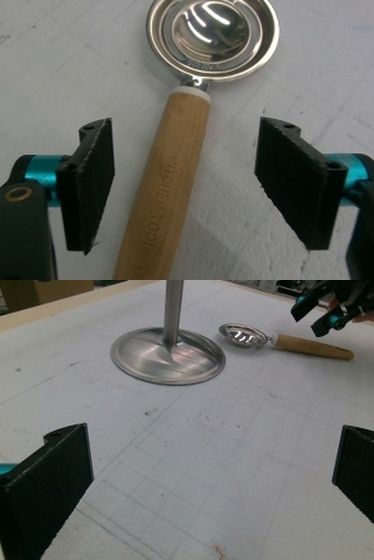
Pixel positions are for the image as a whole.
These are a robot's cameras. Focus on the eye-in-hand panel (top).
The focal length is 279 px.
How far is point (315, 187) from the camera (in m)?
0.070
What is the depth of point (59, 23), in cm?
17.8
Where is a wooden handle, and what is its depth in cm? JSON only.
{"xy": [168, 186], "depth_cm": 11.7}
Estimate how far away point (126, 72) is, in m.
0.161
